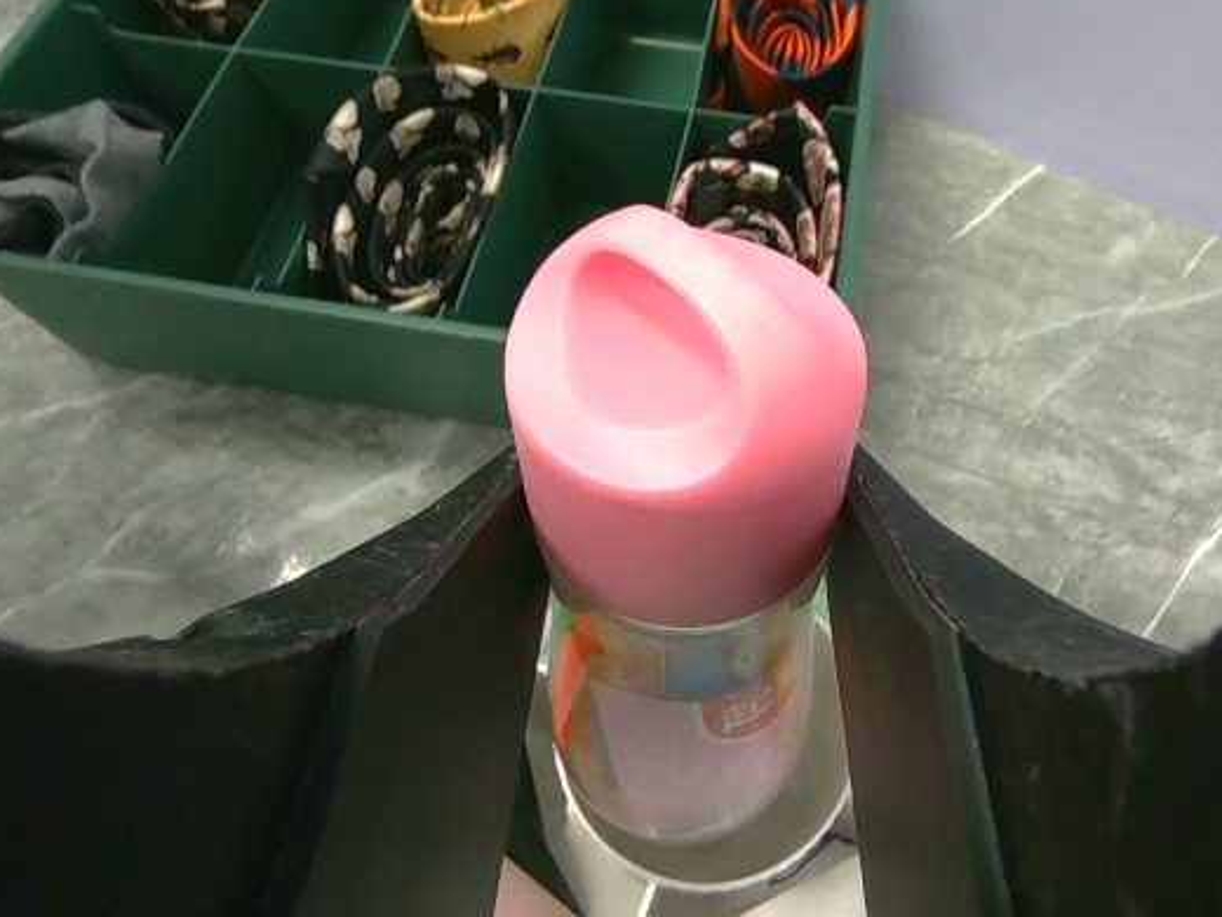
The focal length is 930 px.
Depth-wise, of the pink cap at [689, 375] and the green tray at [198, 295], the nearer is the pink cap.
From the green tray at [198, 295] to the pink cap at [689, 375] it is 23.2 cm.
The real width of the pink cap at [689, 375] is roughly 4.3 cm.
